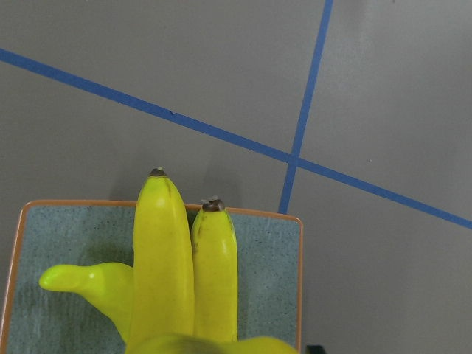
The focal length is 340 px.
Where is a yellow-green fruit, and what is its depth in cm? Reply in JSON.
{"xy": [163, 299], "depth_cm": 21.0}
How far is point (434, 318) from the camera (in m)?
0.407
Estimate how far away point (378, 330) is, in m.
0.378
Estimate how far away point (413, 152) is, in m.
0.423
